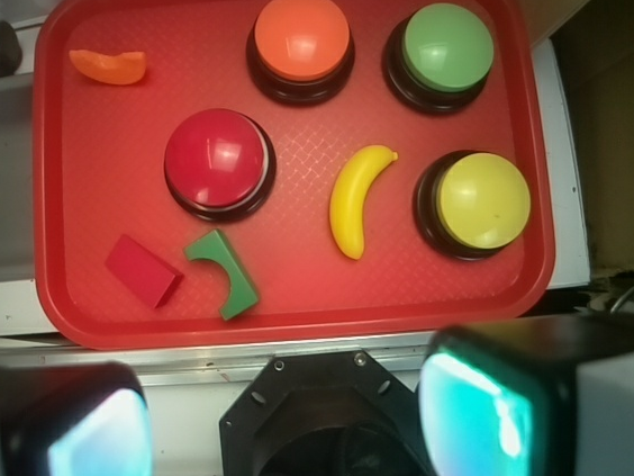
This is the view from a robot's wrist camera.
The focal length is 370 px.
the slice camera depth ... 28.5 centimeters
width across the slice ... 2.2 centimeters
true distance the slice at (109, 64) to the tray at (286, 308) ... 24.0 centimeters
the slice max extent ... 5.8 centimeters
